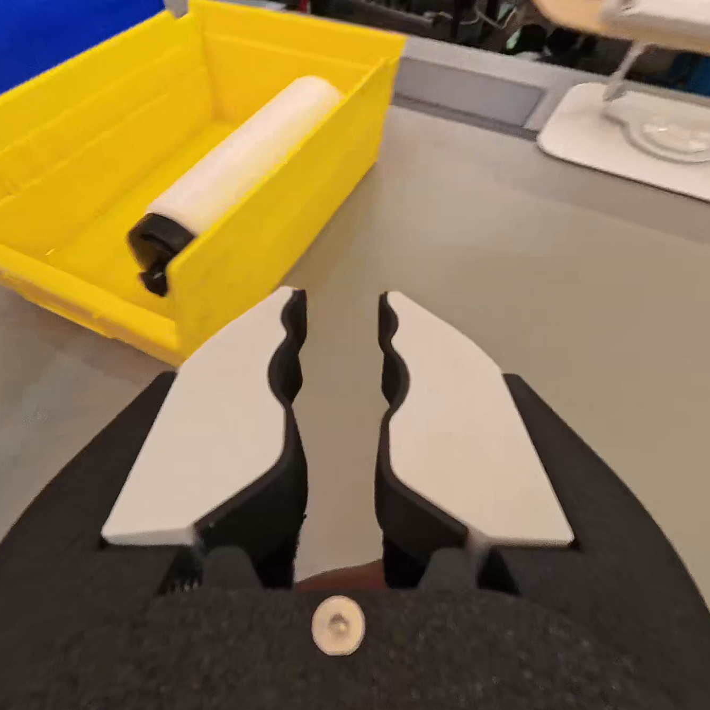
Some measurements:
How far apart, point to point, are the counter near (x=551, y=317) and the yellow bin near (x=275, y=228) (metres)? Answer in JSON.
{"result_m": 0.199}
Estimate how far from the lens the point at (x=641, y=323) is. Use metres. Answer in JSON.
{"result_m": 0.300}
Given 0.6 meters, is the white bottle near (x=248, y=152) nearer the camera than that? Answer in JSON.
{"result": true}
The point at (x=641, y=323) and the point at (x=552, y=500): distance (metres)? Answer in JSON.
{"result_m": 0.288}
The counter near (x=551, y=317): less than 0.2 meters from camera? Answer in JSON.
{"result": false}
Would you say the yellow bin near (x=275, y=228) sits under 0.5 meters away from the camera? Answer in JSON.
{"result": true}
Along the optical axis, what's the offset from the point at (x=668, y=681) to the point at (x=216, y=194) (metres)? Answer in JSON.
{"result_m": 0.218}
